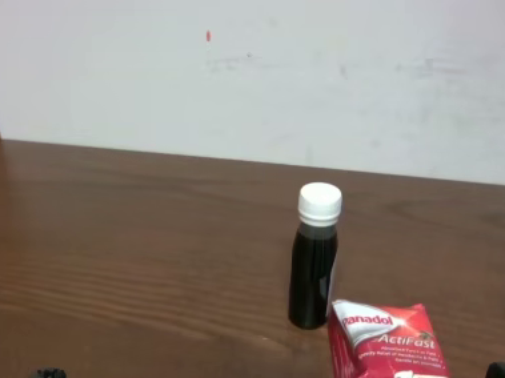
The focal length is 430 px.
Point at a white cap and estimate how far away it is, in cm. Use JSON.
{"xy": [320, 200], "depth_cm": 29.7}
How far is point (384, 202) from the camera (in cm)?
53.5
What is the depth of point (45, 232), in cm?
46.4
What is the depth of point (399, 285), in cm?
39.6
